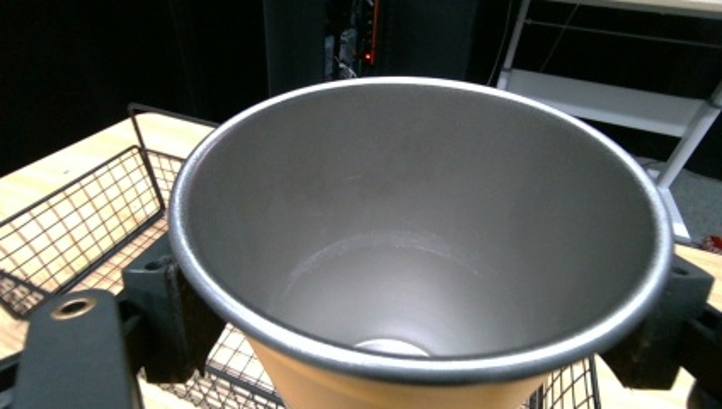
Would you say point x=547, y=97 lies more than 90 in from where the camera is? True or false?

False

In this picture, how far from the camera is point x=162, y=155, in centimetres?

32.9 cm

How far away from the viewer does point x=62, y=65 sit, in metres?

1.116 m

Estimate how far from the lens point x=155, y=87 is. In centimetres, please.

136.5 cm

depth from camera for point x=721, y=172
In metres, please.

1.623 m

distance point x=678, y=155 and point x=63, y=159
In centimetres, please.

184.8 cm

